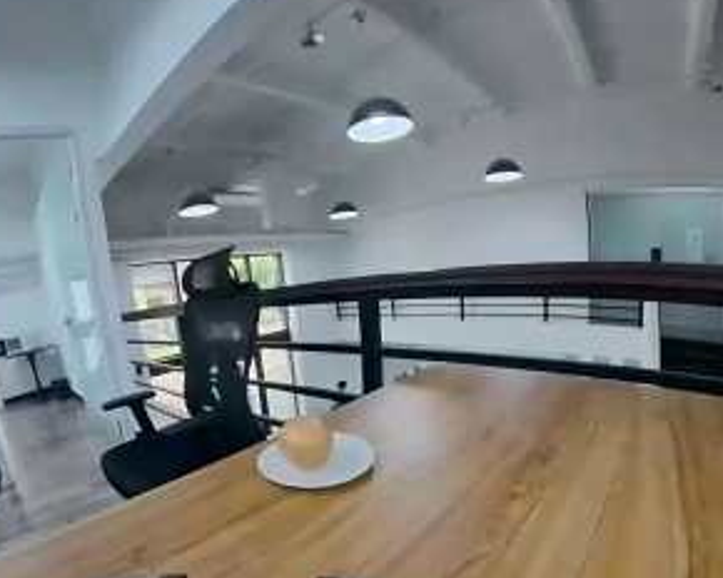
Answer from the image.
Camera-to-plate at pixel [342, 469] range in centimetres? Number only. 42
Camera-to-point at [569, 449] range in centimetres? Number only. 46
Camera-to-point at [170, 220] range in centimetres? Number only. 559
Camera-to-point at [225, 115] range in centimetres? Number only. 489
Camera-to-point at [487, 125] range in centimetres? Number only. 620
Camera-to-point at [405, 357] range in centimetres? Number only. 118
